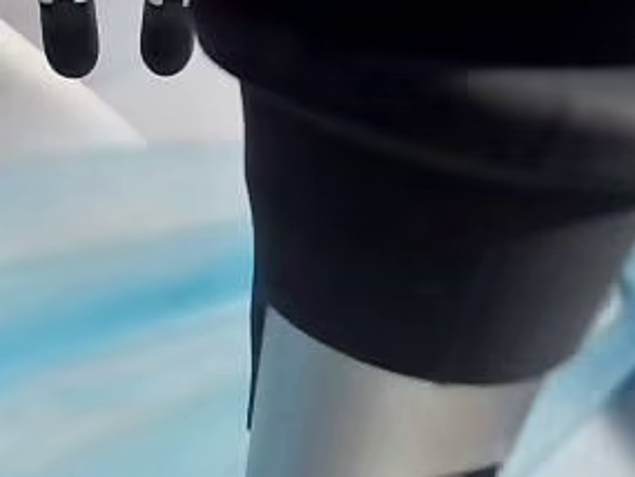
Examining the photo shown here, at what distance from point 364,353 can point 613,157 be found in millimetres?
29

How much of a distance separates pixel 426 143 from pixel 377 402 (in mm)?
28

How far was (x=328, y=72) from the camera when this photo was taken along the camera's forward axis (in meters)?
0.058

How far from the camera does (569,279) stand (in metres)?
0.070

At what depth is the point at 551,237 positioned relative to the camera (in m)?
0.065

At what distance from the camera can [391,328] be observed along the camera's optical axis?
0.069 meters

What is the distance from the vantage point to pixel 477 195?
2.45 inches

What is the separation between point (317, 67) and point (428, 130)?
0.011 meters

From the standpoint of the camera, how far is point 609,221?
0.069 metres

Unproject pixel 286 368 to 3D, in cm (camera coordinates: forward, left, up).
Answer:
(7.8, 0.4, -1.4)

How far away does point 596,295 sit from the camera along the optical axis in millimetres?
78

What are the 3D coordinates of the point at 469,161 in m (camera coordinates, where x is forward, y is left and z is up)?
(0.059, -0.012, 0.007)

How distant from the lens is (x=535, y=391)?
3.12 inches

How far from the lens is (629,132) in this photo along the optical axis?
62 mm

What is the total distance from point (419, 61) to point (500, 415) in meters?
0.039

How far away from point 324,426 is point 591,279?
3.1cm

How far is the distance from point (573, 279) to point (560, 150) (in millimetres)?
16

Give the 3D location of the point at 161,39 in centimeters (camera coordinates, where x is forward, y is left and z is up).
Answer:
(17.5, 4.2, 5.4)
